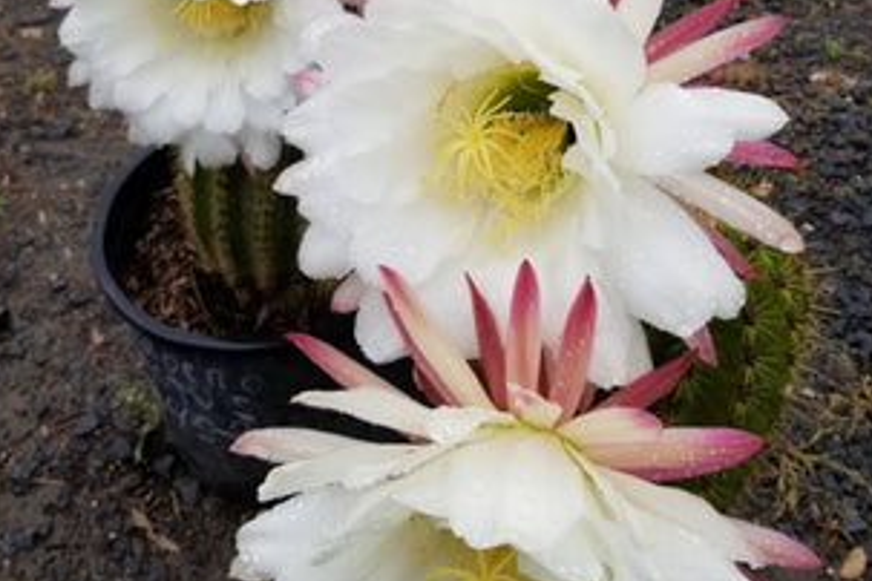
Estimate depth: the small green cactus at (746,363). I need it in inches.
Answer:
It's roughly 51.0 inches from the lens.
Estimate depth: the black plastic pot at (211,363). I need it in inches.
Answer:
It's roughly 62.3 inches from the lens.
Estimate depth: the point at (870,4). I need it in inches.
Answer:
It's roughly 96.5 inches from the lens.
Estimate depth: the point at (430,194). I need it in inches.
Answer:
It's roughly 43.9 inches from the lens.
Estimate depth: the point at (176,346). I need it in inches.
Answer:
It's roughly 62.2 inches from the lens.
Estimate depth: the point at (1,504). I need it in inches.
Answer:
It's roughly 70.1 inches from the lens.
